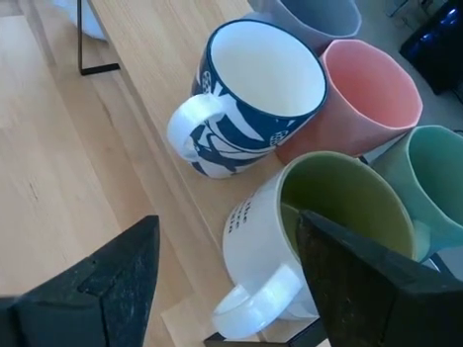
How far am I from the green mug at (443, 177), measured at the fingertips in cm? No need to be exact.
Something like 23 centimeters.
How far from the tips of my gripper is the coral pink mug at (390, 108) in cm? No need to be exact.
Around 22 centimeters, I'd say.
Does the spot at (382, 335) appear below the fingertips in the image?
Yes.
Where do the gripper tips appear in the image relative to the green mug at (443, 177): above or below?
The gripper tips appear below the green mug at (443, 177) in the image.
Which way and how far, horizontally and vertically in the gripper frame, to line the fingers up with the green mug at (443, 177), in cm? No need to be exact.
It's 18 centimeters to the right and 3 centimeters down in the gripper's frame.
